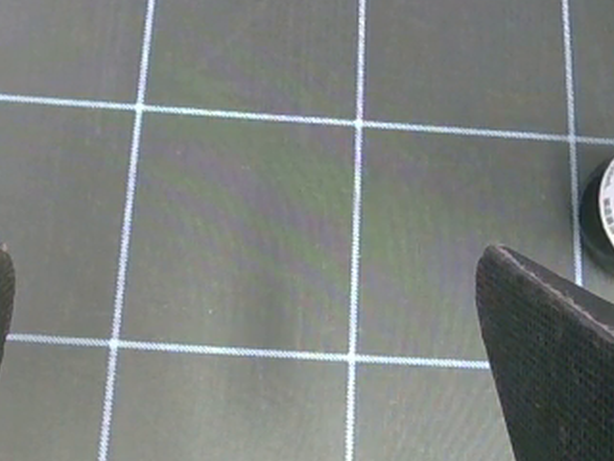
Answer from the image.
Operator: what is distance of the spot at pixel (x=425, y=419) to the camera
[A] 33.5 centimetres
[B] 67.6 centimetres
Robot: [A]
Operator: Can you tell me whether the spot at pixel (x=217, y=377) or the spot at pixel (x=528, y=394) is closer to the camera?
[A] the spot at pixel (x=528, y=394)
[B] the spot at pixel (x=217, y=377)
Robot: [A]
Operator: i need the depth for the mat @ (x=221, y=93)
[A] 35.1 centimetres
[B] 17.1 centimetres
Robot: [A]
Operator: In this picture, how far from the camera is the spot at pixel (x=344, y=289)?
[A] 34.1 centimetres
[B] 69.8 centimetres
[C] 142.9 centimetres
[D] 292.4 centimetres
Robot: [A]
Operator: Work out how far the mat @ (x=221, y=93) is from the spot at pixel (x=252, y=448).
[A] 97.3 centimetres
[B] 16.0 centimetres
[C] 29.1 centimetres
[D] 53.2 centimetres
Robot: [B]
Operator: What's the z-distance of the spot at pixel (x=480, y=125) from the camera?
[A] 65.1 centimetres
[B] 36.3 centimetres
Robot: [B]
